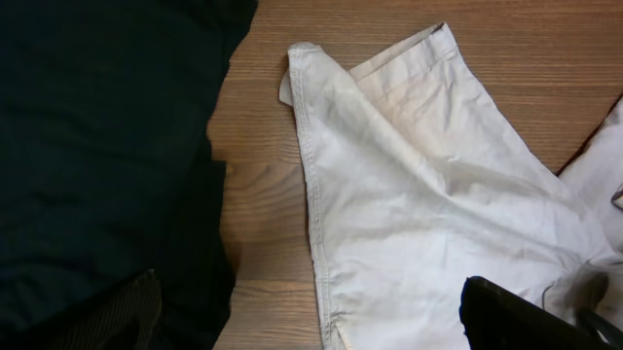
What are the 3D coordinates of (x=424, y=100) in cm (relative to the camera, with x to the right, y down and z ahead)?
(12.3, -8.3, 34.5)

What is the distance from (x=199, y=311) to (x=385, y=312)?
0.642 ft

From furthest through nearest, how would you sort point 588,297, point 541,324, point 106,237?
point 588,297 > point 106,237 > point 541,324

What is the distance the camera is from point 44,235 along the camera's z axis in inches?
11.31

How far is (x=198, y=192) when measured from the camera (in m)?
0.315

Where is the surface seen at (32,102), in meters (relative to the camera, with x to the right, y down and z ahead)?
(-0.263, -0.070, 0.294)

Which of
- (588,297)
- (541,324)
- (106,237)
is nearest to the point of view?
(541,324)

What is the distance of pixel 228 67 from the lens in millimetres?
333

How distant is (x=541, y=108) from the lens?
0.353m

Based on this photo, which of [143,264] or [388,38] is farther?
[388,38]

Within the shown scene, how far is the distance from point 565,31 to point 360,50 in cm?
23.5

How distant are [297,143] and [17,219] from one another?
0.885 ft

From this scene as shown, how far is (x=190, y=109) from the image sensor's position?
308mm

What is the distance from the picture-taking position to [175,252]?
307 millimetres

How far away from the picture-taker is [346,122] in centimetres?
32.9

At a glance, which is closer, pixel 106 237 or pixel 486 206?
pixel 106 237

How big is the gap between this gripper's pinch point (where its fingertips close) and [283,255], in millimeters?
251

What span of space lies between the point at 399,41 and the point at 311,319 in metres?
0.318

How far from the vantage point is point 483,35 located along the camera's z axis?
349 millimetres

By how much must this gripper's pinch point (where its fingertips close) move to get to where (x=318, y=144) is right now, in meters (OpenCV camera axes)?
(0.007, -0.068, 0.238)

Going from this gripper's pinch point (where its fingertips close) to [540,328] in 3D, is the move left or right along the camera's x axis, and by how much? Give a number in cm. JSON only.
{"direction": "right", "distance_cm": 4.7}

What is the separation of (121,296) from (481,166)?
362 millimetres

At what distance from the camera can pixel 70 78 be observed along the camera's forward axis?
0.298 meters

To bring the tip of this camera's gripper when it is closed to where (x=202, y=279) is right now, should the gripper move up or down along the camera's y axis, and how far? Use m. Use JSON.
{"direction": "down", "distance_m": 0.068}

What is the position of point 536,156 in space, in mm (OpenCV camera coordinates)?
(253, -23, 353)

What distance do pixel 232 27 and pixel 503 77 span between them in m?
0.300
